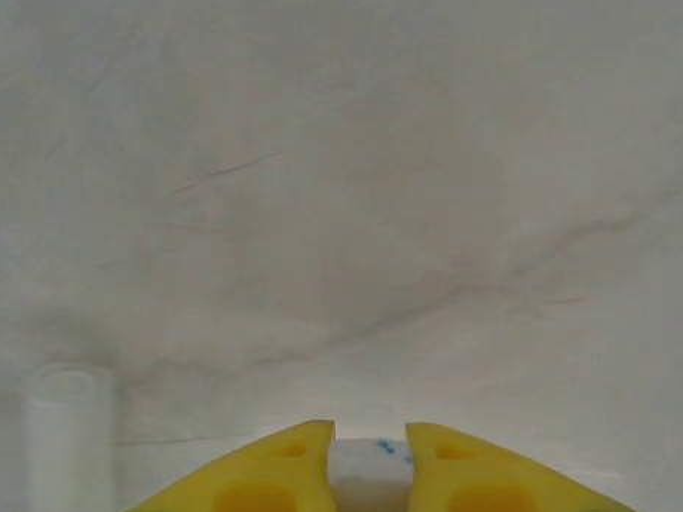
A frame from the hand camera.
I want to know how far the spot at pixel (293, 419) is from the camera. Give it in centimeters. 12.1 centimeters
What depth does the camera see the spot at pixel (456, 113) at? Give it in centimeters. 10.0 centimeters
What's the distance to the spot at pixel (340, 413) from the camera position? Give it in centimeters. 12.0 centimeters
Say the depth of the spot at pixel (529, 297). Give it in centimeters. 11.0 centimeters
If I'm looking through this camera, how far away is the spot at pixel (550, 297)? Give it in centimeters. 11.0 centimeters
What's the camera's distance to the spot at pixel (190, 20)? Give it in centimeters. 9.7 centimeters
Estimate the distance from the camera to the spot at pixel (201, 125). Give it in centimeters. 10.2 centimeters
